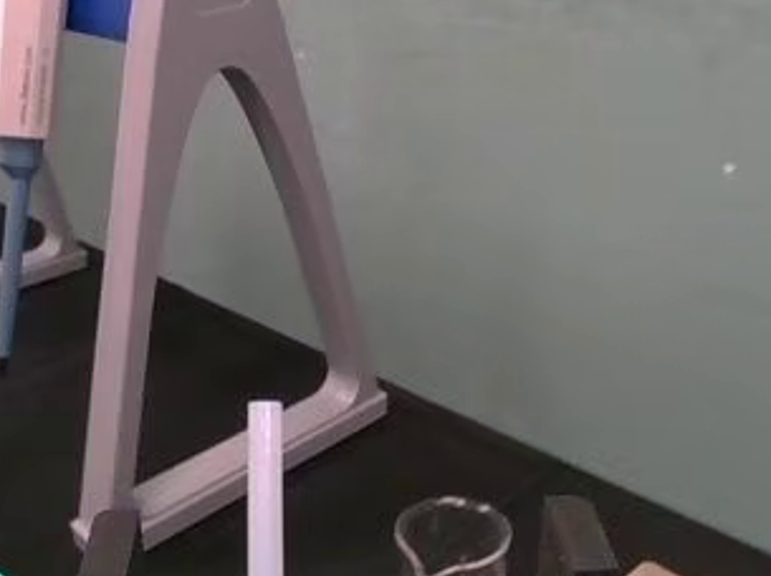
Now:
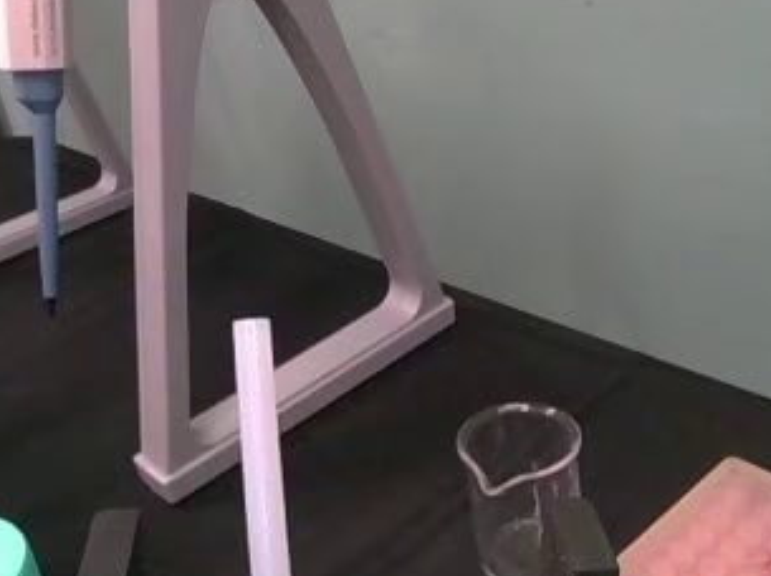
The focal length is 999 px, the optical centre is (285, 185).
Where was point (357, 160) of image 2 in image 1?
[313, 253]
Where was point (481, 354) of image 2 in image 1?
[410, 448]
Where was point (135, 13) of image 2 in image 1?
[129, 97]
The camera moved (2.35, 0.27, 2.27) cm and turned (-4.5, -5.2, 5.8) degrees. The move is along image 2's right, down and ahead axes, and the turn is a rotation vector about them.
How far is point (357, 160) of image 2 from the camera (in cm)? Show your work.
Match in image 1: (313, 253)
Lens distortion: small
With the camera's turn undone = (313, 253) rotated by (4.5, 5.2, -5.8) degrees = (407, 167)
Parallax in x = 407 - 357 = 50 px
Pixels from centre = 407 - 285 = 122 px
Depth = (focal length * move right - pixels from centre * move ahead) / parallax = (999 * 2.35 - 122 * 2.27) / 50 = (2347.65 - 276.94) / 50 = 2070.71 / 50 = 41.4 cm
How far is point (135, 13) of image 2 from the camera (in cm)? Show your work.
Match in image 1: (129, 97)
Lens distortion: small
With the camera's turn undone = (129, 97) rotated by (4.5, 5.2, -5.8) degrees = (208, 30)
Parallax in x = 208 - 135 = 73 px
Pixels from centre = 208 - 285 = -77 px
Depth = (focal length * move right - pixels from centre * move ahead) / parallax = (999 * 2.35 - (-77) * 2.27) / 73 = (2347.65 - (-174.79)) / 73 = 2522.44 / 73 = 34.6 cm
